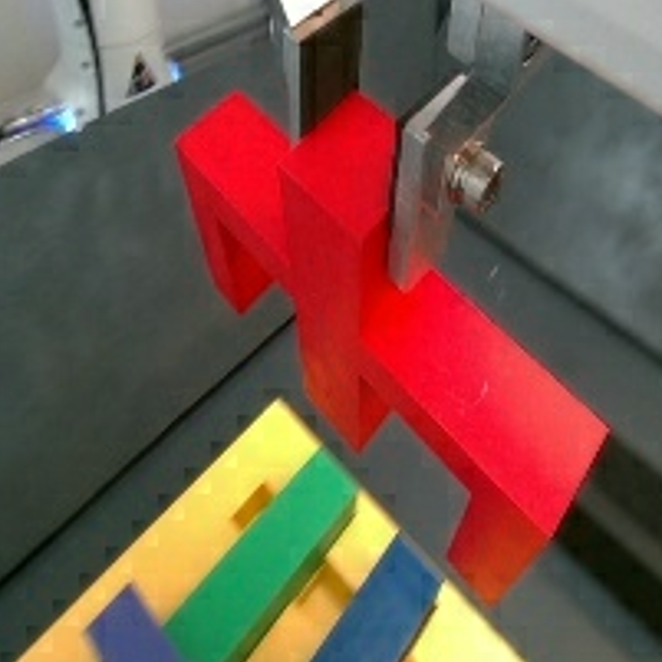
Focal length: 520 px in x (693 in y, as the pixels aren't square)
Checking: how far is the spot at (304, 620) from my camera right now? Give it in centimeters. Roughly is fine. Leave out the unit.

34

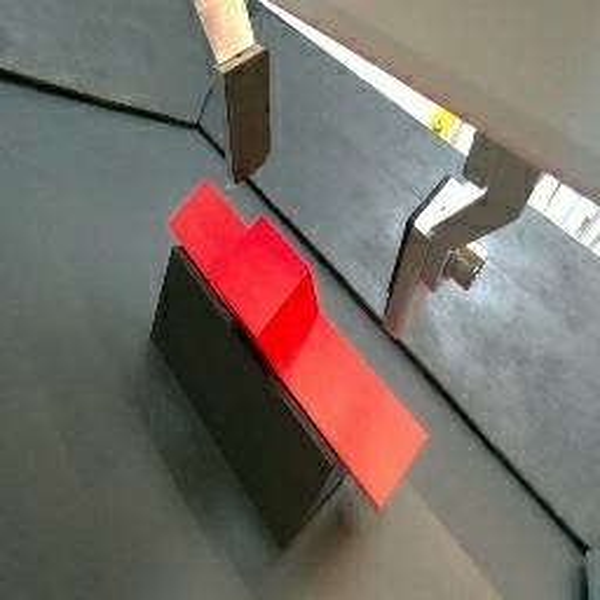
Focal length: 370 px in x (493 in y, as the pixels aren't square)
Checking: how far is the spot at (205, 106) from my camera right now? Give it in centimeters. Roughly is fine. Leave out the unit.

53

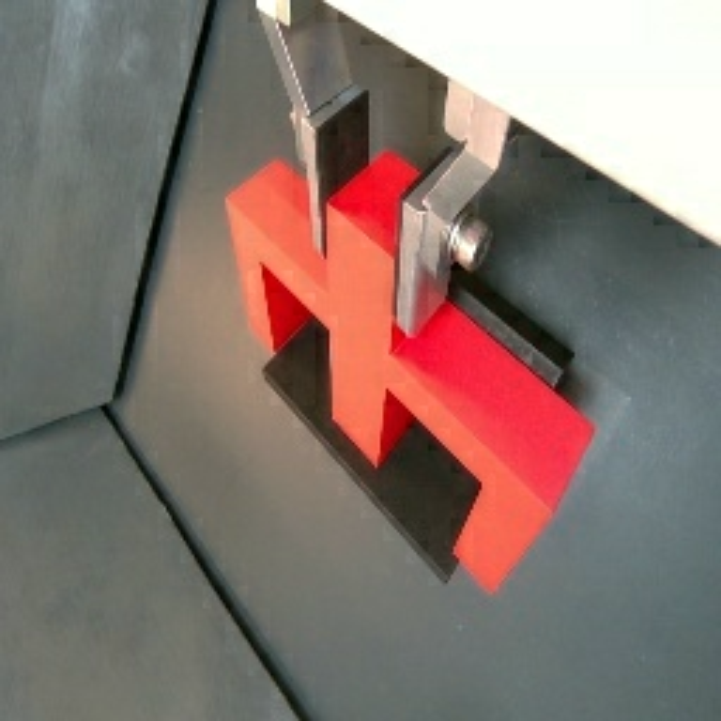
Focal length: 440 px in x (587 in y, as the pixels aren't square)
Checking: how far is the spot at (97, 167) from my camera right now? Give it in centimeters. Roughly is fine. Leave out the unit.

30

